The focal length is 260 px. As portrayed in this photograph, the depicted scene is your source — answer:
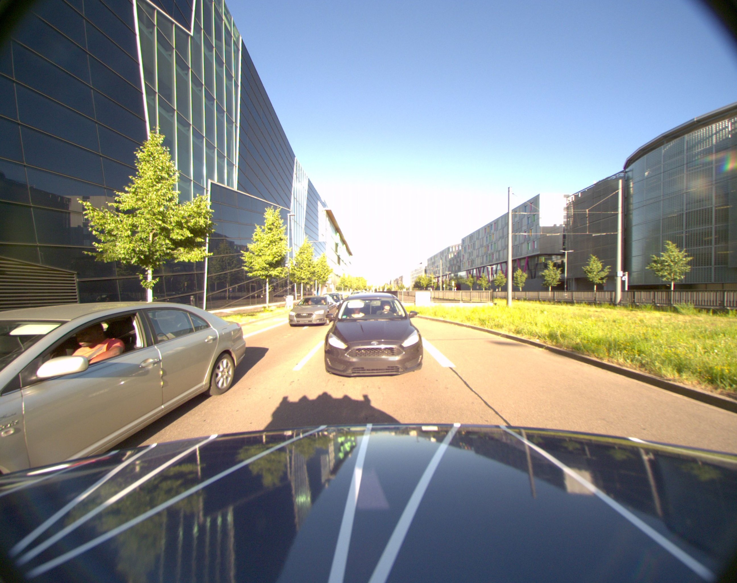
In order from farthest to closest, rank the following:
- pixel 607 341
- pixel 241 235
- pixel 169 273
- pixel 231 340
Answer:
pixel 241 235 → pixel 169 273 → pixel 607 341 → pixel 231 340

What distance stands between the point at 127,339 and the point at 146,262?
24.7 ft

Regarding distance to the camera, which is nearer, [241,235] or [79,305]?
[79,305]

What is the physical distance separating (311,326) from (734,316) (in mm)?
21723

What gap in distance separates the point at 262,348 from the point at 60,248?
945 cm

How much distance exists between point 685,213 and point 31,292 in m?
64.1

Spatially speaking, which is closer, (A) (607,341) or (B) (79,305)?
(A) (607,341)

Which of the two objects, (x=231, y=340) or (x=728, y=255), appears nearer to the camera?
(x=231, y=340)

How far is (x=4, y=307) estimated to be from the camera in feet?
27.4

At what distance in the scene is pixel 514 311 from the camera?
14523 mm

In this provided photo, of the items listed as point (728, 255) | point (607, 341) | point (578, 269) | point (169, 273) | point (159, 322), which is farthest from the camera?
point (578, 269)

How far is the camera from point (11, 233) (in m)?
8.53

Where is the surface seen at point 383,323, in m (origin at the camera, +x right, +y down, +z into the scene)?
(0.29, 0.61, 5.46)

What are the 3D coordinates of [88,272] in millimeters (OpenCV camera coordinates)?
(-11780, -911, 10844)

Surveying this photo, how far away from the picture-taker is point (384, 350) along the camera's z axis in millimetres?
4177

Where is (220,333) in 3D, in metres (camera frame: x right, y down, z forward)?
(-2.43, 0.63, 4.22)

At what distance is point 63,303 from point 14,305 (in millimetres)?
1416

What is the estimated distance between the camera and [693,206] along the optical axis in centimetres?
3623

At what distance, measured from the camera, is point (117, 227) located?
24.5ft

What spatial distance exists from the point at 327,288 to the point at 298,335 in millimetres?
59353

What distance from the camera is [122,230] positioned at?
775 centimetres

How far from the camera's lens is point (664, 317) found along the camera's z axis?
14250 millimetres

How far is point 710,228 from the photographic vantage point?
34686 millimetres
